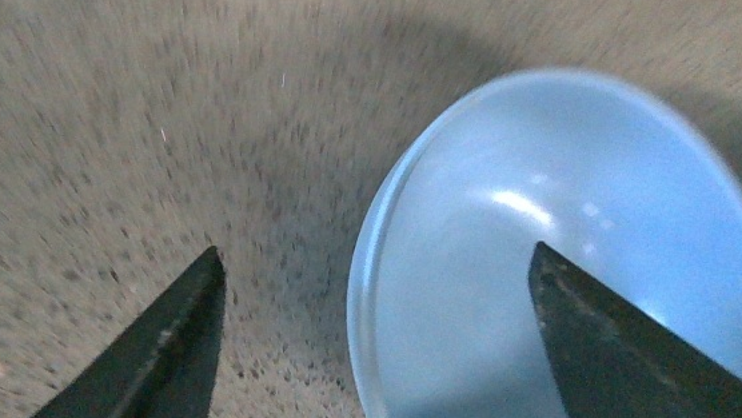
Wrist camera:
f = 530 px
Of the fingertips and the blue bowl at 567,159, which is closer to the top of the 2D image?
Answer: The blue bowl at 567,159 is closer to the top edge than the fingertips.
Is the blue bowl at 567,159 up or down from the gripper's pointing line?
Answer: To aim directly at the blue bowl at 567,159, the end effector must shift, in its own frame, down.
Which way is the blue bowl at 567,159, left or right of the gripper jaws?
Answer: Relative to the end effector, the blue bowl at 567,159 falls on the right.
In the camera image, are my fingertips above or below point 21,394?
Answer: The fingertips appear above point 21,394 in the camera image.
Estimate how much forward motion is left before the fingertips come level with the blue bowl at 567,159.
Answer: The axial distance from the jaws to the blue bowl at 567,159 is 8.9 cm.
